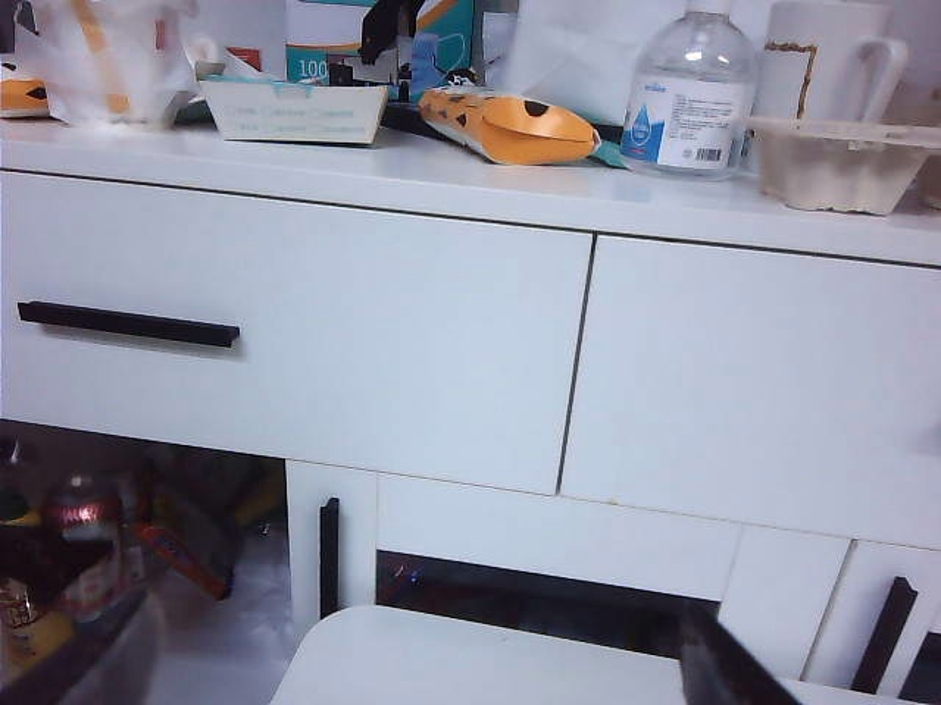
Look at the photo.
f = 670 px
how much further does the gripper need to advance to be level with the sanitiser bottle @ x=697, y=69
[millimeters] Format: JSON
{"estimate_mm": 414}
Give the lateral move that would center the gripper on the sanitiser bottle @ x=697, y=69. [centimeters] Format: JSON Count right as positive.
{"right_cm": 14.4}
